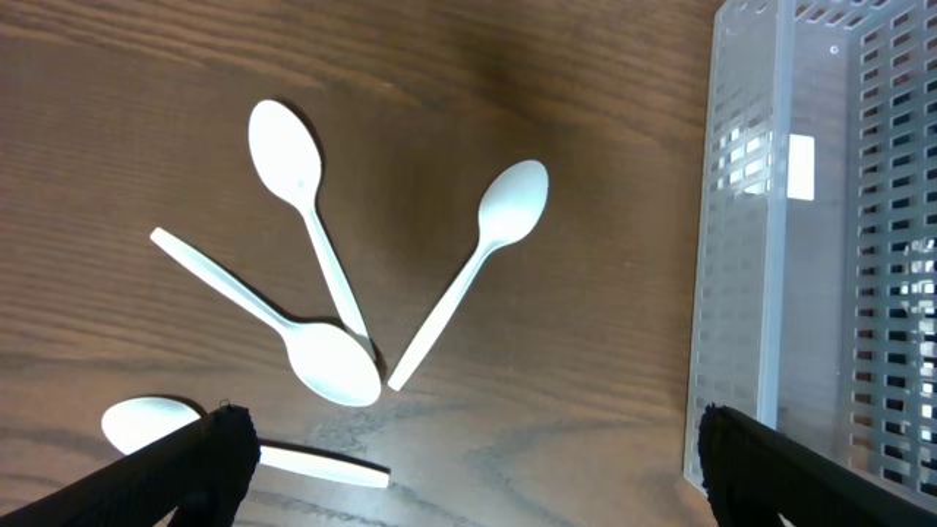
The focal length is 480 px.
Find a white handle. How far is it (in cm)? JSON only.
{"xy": [191, 258], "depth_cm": 28.5}
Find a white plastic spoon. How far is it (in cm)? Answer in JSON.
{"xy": [513, 205], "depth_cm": 30.3}
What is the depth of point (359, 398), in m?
0.282
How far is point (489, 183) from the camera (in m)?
0.306
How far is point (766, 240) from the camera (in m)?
0.233
